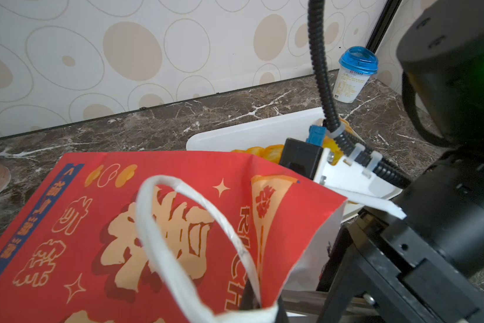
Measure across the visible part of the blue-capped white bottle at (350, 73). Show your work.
True size ≈ 7.8 cm
Endpoints: (340, 65), (364, 84)
Size in pixels = √((364 − 340)² + (84 − 65)²) = 31 px
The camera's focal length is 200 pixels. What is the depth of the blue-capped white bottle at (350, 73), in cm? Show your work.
Depth = focal length × true size ÷ size in pixels = 200 × 7.8 ÷ 31 = 50.3 cm
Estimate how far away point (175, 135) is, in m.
0.418
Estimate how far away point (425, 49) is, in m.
0.094
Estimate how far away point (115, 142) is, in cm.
38.8
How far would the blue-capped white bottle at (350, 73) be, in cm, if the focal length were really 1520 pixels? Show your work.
Depth = focal length × true size ÷ size in pixels = 1520 × 7.8 ÷ 31 = 382.5 cm
